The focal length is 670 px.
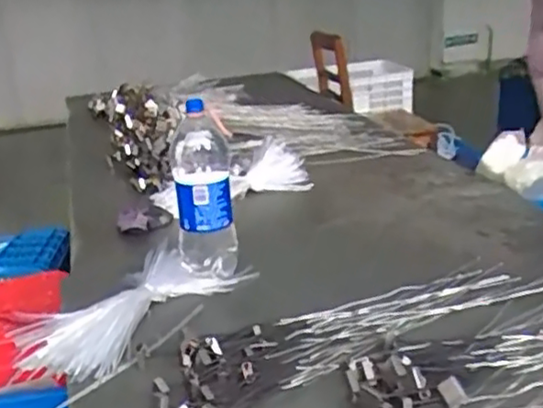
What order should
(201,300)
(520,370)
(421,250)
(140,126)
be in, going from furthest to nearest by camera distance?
(140,126) → (421,250) → (201,300) → (520,370)

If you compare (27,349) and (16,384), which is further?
(16,384)

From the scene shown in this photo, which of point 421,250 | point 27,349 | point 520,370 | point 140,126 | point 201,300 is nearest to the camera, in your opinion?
point 520,370

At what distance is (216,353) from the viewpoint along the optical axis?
0.96 metres

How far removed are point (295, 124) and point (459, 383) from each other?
4.609 ft

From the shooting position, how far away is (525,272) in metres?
1.14

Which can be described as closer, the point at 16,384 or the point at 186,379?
the point at 186,379

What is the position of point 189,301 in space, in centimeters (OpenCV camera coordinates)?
(-14.2, 16.9, 116.6)

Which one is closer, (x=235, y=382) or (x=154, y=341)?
(x=235, y=382)

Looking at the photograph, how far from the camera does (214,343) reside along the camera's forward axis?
96.7 cm

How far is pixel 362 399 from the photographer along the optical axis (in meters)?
0.84

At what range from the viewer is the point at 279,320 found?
1079mm

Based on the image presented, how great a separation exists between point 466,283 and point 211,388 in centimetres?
48.9

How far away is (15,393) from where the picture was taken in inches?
49.80

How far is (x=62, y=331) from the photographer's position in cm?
105.0

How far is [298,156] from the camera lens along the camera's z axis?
172.9 cm

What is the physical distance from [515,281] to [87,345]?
700 mm

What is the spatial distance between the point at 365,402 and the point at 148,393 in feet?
0.96

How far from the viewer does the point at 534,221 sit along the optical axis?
1330mm

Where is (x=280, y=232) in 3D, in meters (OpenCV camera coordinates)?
(0.022, 0.072, 1.679)

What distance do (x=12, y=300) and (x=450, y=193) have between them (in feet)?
3.37

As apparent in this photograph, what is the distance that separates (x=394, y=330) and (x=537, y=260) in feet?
1.03

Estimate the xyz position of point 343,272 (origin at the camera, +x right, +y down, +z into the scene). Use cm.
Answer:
(16.6, 15.8, 154.8)
